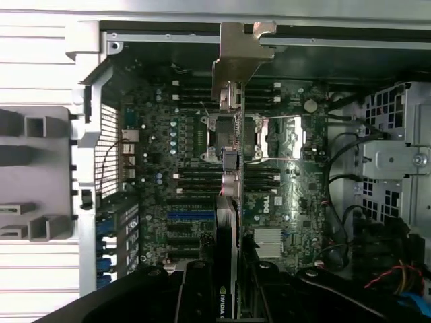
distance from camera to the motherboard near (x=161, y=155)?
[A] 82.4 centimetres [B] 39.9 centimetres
B
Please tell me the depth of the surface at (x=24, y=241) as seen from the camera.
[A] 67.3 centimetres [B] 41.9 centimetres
B
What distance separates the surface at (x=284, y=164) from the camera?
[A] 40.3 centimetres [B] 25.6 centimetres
A
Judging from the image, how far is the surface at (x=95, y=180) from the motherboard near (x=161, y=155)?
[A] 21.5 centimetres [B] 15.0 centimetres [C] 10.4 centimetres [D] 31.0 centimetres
B
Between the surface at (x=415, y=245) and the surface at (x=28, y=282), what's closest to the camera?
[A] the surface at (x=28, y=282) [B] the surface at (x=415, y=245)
B
